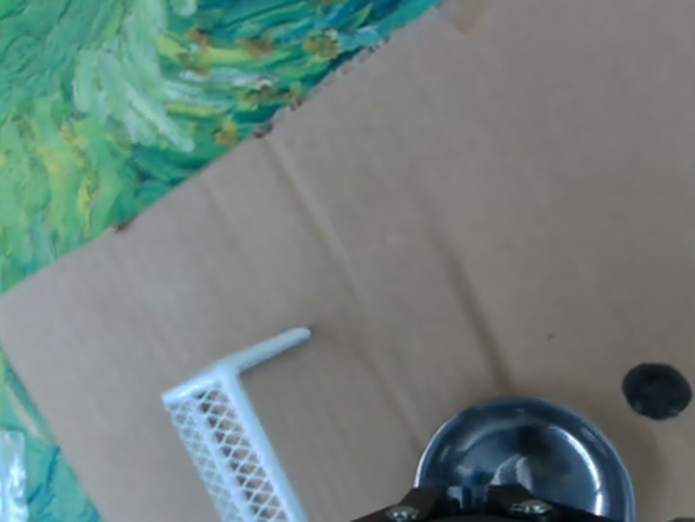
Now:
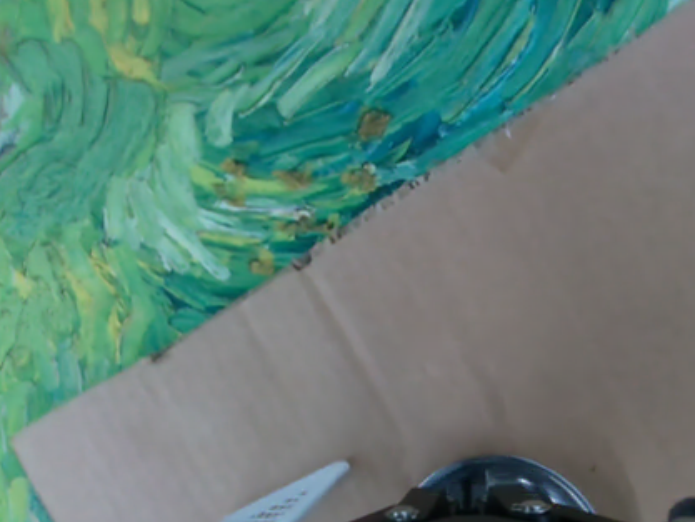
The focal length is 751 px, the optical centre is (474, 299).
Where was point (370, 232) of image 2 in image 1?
[331, 98]
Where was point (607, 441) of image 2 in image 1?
[562, 308]
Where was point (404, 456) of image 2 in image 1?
[363, 325]
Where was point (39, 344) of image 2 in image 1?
[11, 218]
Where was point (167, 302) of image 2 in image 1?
[133, 175]
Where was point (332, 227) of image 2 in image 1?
[293, 95]
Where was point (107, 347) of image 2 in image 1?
[77, 221]
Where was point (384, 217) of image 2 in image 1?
[344, 83]
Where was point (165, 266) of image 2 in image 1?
[132, 138]
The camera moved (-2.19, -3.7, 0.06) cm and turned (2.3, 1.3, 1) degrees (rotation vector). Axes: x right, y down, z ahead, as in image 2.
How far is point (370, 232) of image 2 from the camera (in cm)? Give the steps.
Same point in image 1: (331, 98)
Lens distortion: small
With the camera's turn undone = (331, 98) rotated by (-2.3, -1.3, -1) degrees = (312, 132)
Disparity in y = 132 - 232 = -100 px
Pixels from centre = 132 - 299 = -167 px
Depth = (focal length × move down - pixels from centre × move ahead) / disparity = (751 × (-3.7) - (-167) × 0.06) / (-100) = (-2778.7 - (-10.02)) / (-100) = -2768.68 / (-100) = 27.7 cm
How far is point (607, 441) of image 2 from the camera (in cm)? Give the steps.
Same point in image 1: (562, 308)
Lens distortion: small
With the camera's turn undone = (562, 308) rotated by (-2.3, -1.3, -1) degrees = (545, 337)
Disparity in y = 337 - 441 = -104 px
Pixels from centre = 337 - 299 = 38 px
Depth = (focal length × move down - pixels from centre × move ahead) / disparity = (751 × (-3.7) - 38 × 0.06) / (-104) = (-2778.7 - 2.28) / (-104) = -2780.98 / (-104) = 26.7 cm
